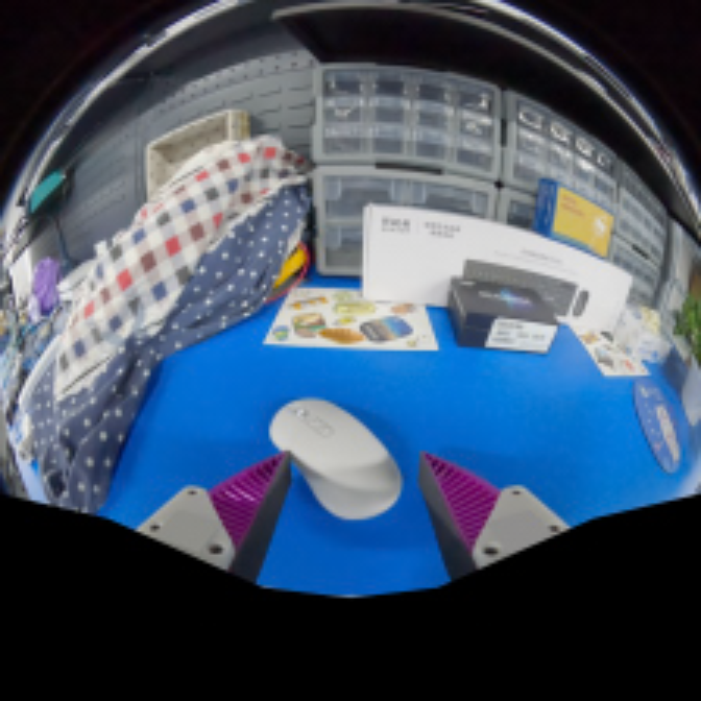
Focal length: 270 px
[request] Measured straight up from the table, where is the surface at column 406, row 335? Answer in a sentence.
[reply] The surface at column 406, row 335 is 0.0 cm above the table.
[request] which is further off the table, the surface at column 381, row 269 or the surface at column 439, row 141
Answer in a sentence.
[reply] Of the surface at column 381, row 269 and the surface at column 439, row 141, the surface at column 439, row 141 is higher.
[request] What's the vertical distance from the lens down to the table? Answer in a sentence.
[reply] The lens's height over the table is 20.0 cm.
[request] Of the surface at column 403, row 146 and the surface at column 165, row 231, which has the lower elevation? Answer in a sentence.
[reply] Of the surface at column 403, row 146 and the surface at column 165, row 231, the surface at column 165, row 231 is lower.
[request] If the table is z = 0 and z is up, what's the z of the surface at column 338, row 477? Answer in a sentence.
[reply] The surface at column 338, row 477 is 3.6 cm above the table.
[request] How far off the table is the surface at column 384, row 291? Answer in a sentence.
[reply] Measured up from the table, the surface at column 384, row 291 is at 2.0 cm.
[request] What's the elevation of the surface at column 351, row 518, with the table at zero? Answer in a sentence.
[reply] Measured up from the table, the surface at column 351, row 518 is at 0.0 cm.
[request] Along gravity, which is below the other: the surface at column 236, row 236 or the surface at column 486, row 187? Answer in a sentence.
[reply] Of the surface at column 236, row 236 and the surface at column 486, row 187, the surface at column 236, row 236 is lower.
